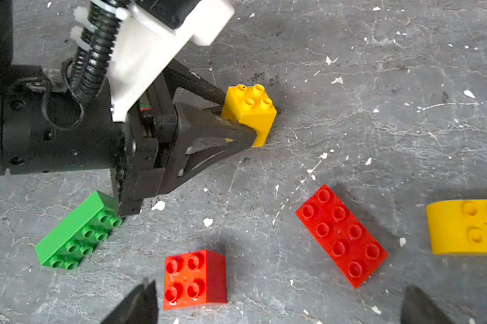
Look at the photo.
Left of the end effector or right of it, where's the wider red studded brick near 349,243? right
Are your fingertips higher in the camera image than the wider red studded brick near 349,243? no
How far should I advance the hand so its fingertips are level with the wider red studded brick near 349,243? 10.7 cm
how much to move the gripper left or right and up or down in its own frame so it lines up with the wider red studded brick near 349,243 4.6 cm right, 9.2 cm down
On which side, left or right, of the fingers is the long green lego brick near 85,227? left
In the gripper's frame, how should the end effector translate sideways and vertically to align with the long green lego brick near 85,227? 16.4 cm left, 11.2 cm down
